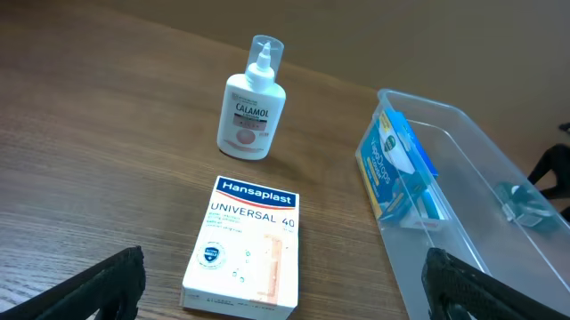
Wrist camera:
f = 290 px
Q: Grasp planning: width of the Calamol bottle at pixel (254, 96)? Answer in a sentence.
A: The Calamol bottle at pixel (254, 96) is roughly 0.060 m across.
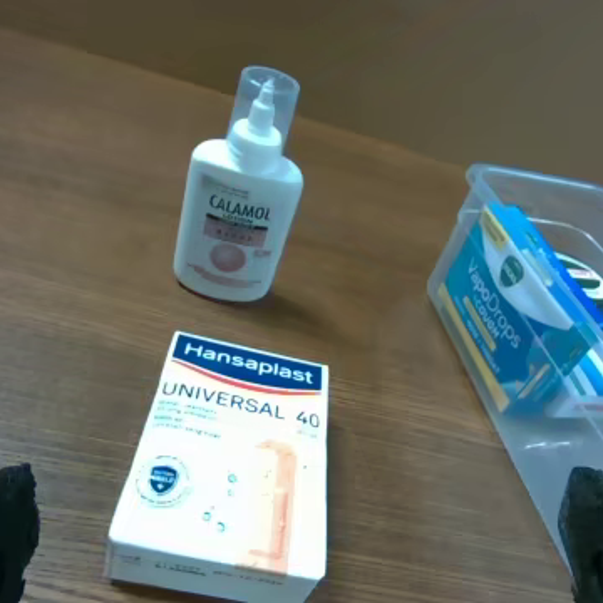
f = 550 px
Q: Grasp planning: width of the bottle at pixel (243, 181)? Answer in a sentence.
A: The bottle at pixel (243, 181) is roughly 0.061 m across.
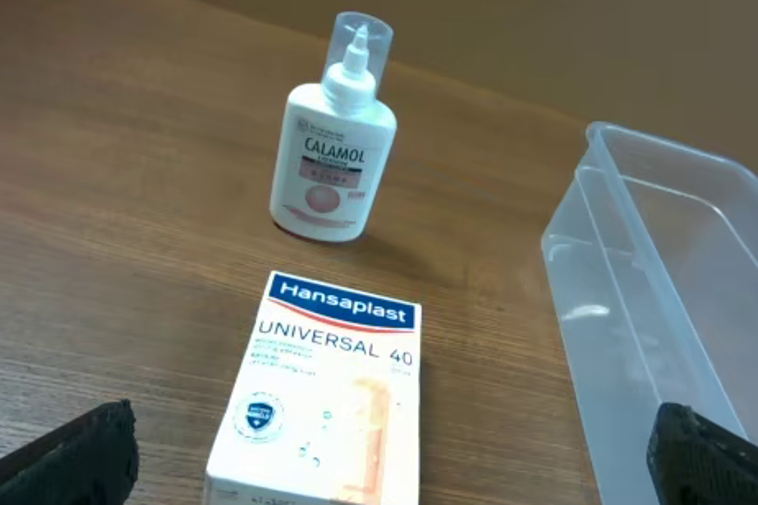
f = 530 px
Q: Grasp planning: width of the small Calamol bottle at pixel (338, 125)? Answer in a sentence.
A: The small Calamol bottle at pixel (338, 125) is roughly 0.061 m across.
